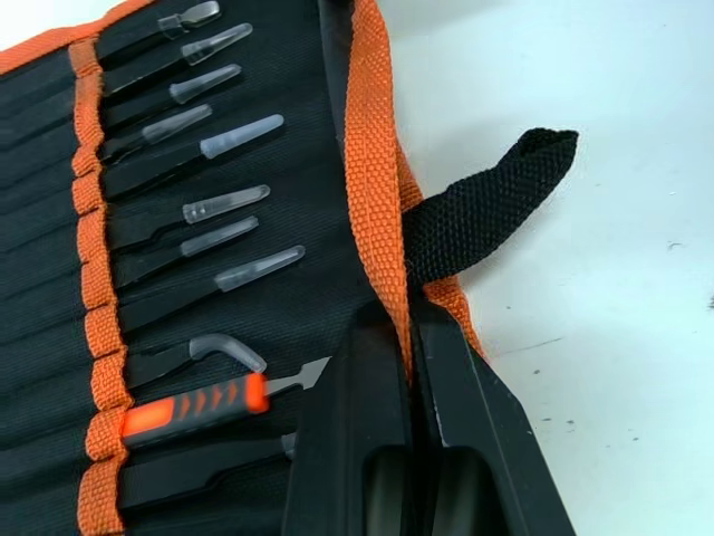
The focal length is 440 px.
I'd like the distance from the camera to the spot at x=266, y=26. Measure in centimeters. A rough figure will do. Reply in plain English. I'd say 15 centimetres.
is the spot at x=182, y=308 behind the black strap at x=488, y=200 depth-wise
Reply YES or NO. YES
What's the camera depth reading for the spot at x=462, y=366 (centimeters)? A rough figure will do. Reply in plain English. 7 centimetres from the camera.
